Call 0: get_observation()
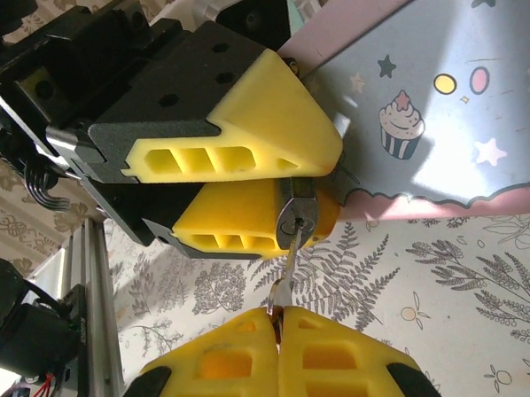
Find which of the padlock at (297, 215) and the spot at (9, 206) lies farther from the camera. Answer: The spot at (9, 206).
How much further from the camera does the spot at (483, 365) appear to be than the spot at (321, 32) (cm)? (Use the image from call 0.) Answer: 5.6 centimetres.
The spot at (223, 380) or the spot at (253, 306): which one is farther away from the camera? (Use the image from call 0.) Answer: The spot at (253, 306).
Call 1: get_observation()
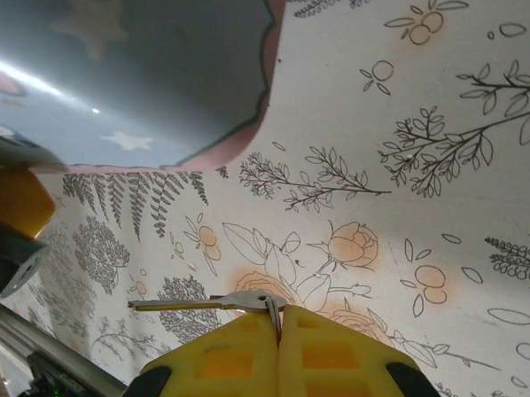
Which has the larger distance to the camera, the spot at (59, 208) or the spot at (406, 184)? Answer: The spot at (59, 208).
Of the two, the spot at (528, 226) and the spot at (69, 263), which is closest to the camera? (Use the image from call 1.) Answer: The spot at (528, 226).
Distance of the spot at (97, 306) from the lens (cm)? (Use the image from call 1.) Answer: 26.6 centimetres.
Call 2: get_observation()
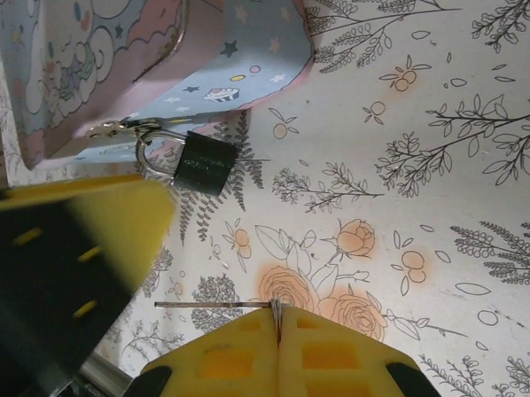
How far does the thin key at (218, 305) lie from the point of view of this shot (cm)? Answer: 22.2 centimetres.
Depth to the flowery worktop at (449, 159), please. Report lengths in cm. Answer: 12.7 centimetres.
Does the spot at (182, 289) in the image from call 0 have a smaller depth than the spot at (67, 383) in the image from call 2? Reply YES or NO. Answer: NO.
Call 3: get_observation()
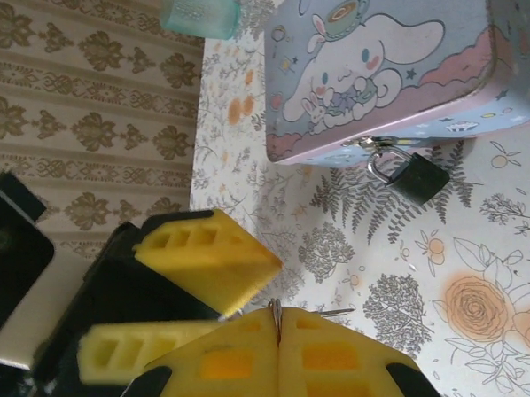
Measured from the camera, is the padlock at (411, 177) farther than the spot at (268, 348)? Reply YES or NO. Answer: YES.
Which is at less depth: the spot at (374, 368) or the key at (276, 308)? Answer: The spot at (374, 368).
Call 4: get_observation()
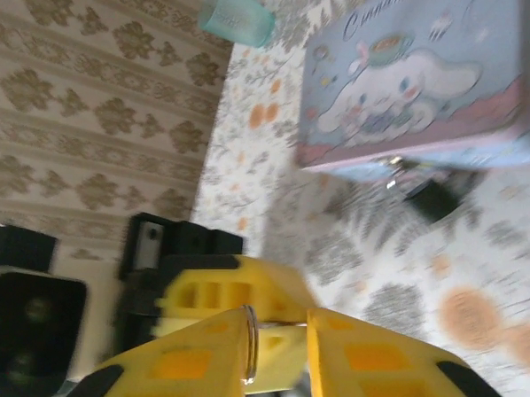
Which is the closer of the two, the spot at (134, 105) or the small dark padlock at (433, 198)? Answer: The small dark padlock at (433, 198).
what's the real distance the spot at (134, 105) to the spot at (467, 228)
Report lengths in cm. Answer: 59.1 centimetres.
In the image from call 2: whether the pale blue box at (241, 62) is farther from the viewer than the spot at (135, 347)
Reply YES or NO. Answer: NO.
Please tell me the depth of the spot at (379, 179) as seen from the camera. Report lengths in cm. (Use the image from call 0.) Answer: 10.3 centimetres.
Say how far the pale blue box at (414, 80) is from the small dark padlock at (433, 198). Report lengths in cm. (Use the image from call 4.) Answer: 8.5 centimetres.
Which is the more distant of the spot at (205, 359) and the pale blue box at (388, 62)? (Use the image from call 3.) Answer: The pale blue box at (388, 62).
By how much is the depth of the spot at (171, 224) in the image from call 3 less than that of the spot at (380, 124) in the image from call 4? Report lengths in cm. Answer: 8.1 centimetres.
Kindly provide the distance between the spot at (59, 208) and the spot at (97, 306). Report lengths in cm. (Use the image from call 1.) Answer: 7.9 centimetres.
